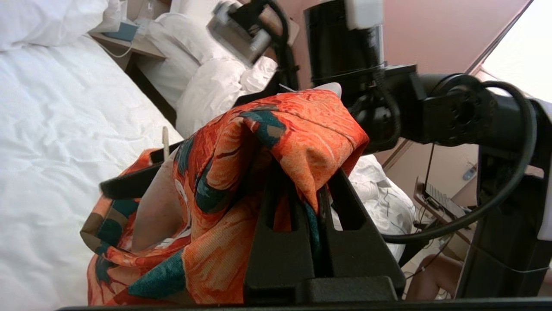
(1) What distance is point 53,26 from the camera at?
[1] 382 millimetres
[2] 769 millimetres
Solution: [2]
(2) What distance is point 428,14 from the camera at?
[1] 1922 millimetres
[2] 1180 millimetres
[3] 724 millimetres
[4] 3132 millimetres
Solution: [1]
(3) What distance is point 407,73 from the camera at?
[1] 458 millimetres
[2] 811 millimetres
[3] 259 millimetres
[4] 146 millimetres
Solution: [3]
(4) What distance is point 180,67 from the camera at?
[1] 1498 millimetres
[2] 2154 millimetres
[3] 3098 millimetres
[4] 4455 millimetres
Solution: [1]
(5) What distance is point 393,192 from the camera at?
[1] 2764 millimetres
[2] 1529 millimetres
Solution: [2]
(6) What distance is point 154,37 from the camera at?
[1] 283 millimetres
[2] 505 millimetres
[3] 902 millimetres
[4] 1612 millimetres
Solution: [4]
